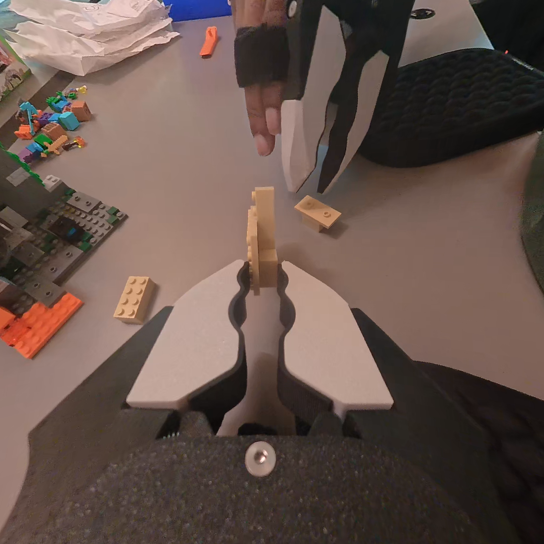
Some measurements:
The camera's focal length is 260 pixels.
From this vantage point, how far off is the spot at 175,83? About 35.5 cm.
Order the spot at 196,195 and the spot at 212,76 by distance to the camera: which is closest? The spot at 196,195.
Need depth of the spot at 108,24 from the camera. About 38.8 cm.
Depth to the spot at 347,196, please. About 21.9 cm.
Where along the depth axis is the spot at 37,287, counting from the camera? About 19.2 cm.
Range to the spot at 227,153? About 26.6 cm.
What's the spatial distance between the spot at 212,76 and the spot at 108,24? About 19.5 cm.
